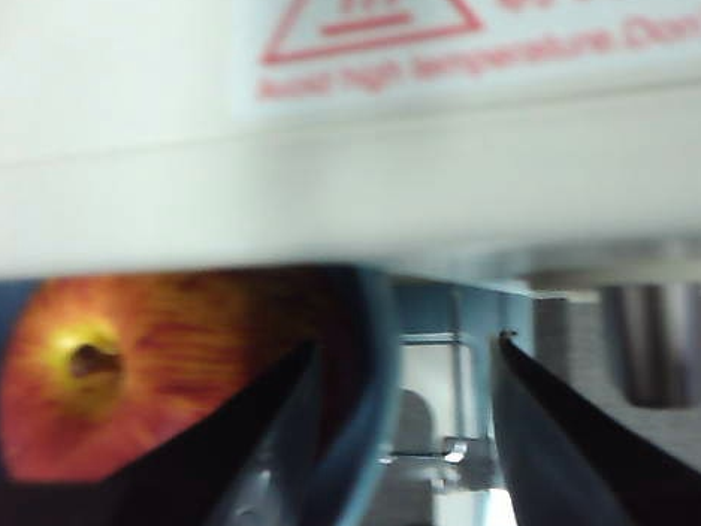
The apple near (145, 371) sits 49 mm from the gripper's fingertips.
